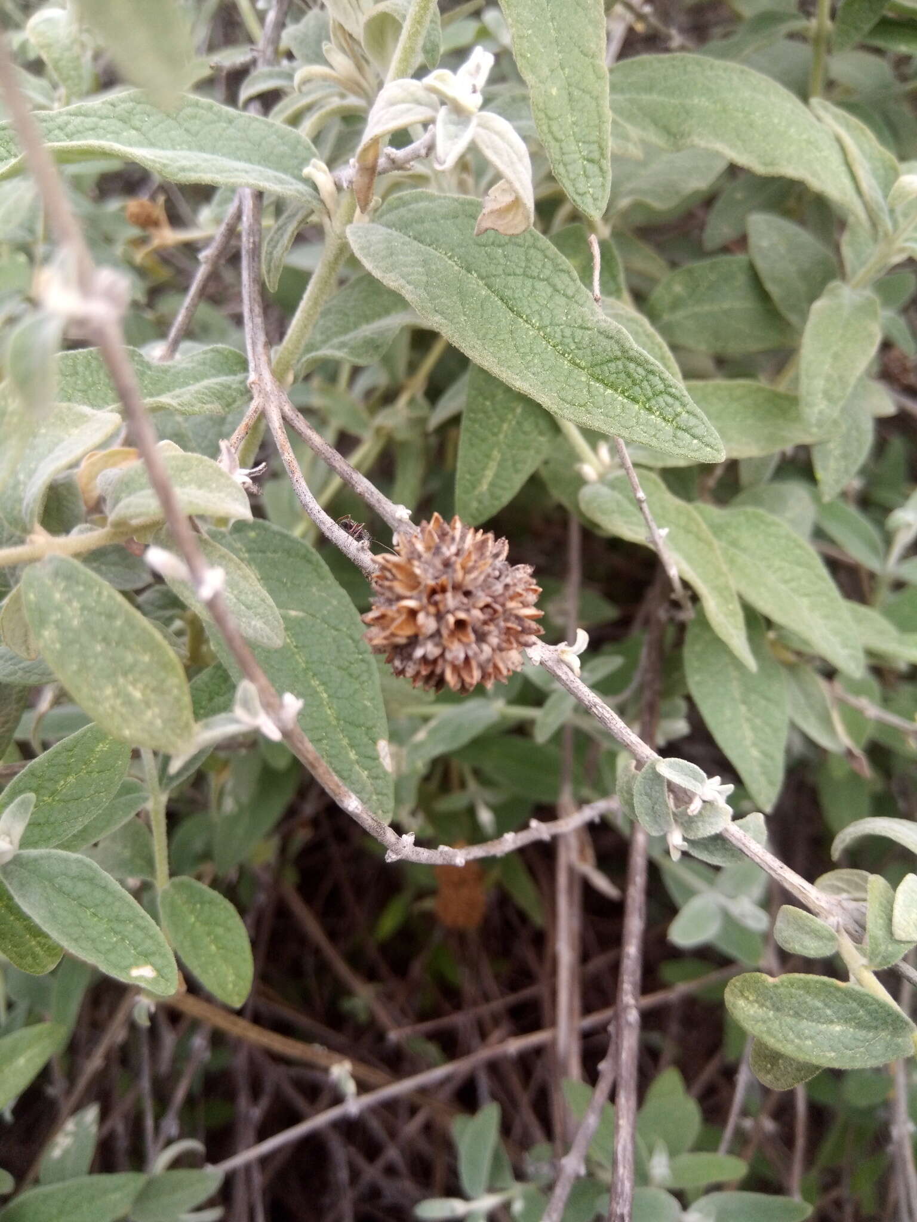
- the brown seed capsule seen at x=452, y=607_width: 1.4 cm.
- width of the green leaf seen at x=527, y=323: 1.1 cm.
